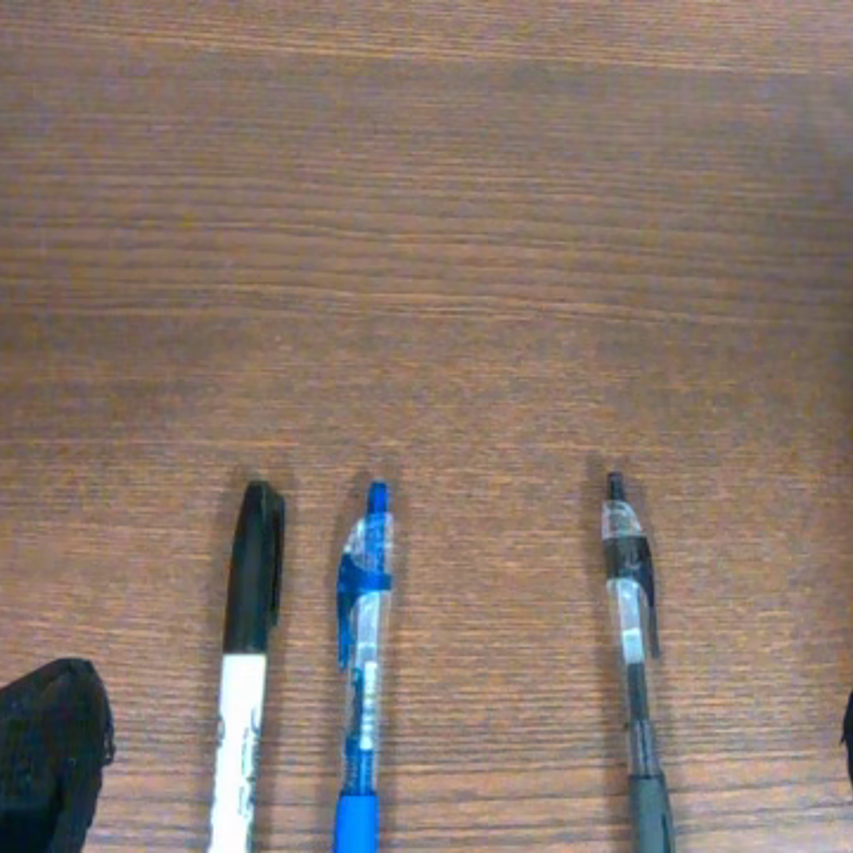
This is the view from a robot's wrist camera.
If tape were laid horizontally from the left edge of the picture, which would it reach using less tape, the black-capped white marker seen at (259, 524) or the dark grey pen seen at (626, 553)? The black-capped white marker.
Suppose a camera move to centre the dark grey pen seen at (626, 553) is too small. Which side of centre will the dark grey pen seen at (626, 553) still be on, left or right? Right.
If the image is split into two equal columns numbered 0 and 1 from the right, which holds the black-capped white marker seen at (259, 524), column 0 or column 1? Column 1.
